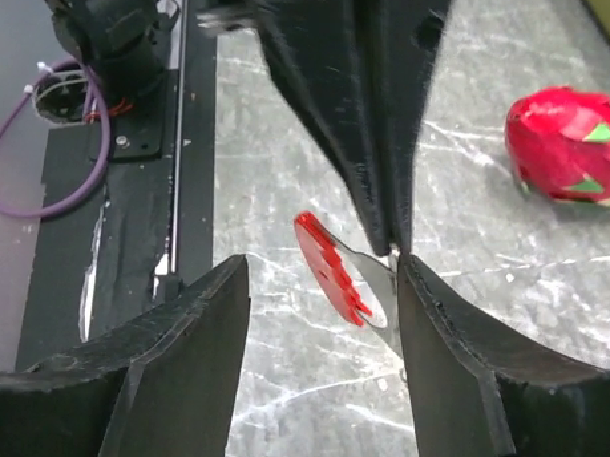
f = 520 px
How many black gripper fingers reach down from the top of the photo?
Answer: Two fingers
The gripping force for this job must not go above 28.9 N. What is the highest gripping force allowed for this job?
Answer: The highest gripping force allowed is 28.9 N.
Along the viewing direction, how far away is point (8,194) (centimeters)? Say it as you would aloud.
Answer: Fifty-one centimetres
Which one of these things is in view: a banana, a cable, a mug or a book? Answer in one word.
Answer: Cable
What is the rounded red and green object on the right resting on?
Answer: The pale marbled surface
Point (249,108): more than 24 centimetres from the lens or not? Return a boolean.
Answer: True
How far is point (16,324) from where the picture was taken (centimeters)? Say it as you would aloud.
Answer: Forty-five centimetres
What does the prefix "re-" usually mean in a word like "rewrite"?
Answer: It usually means to do something again.
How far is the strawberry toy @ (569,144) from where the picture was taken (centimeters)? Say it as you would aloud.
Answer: Forty centimetres
